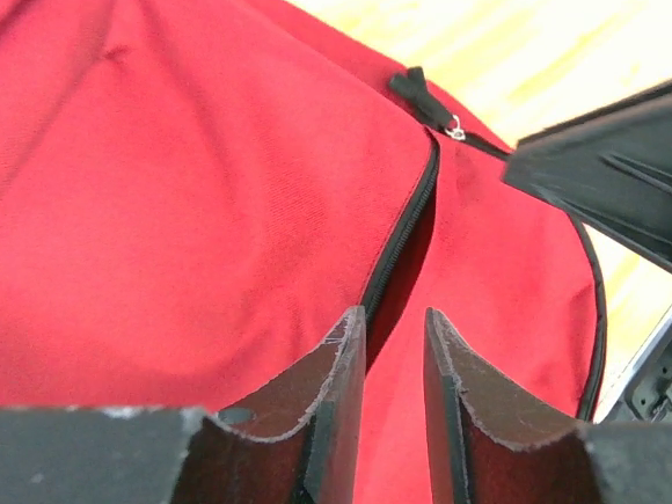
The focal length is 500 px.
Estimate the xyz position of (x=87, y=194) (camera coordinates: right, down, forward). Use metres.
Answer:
(-0.093, -0.022, 0.202)

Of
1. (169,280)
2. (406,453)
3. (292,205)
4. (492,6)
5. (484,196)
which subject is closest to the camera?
(169,280)

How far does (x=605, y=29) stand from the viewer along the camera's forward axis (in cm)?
45.9

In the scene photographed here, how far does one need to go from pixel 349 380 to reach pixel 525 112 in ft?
1.28

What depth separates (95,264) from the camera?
199 millimetres

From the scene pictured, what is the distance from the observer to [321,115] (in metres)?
0.24

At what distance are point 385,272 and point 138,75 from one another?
139mm

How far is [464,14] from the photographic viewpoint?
409 millimetres

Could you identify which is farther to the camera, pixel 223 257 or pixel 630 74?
pixel 630 74

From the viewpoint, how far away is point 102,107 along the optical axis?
0.21 m

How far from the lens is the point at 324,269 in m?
0.24

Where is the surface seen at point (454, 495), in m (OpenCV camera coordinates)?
(0.017, 0.034, 0.068)

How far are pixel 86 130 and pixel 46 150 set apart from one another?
16 mm

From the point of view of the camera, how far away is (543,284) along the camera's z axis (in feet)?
1.09

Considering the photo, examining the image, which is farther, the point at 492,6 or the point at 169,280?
the point at 492,6

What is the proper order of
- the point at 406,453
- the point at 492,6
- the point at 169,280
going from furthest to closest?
1. the point at 492,6
2. the point at 406,453
3. the point at 169,280

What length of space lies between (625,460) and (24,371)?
0.676 ft

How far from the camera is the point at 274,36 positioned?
240mm

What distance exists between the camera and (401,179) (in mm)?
260

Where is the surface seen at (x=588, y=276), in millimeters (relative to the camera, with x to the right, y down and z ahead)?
(183, 18, 342)

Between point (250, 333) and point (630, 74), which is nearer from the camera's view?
point (250, 333)

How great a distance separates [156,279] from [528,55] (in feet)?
1.23

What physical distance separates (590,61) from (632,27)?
3.00 inches
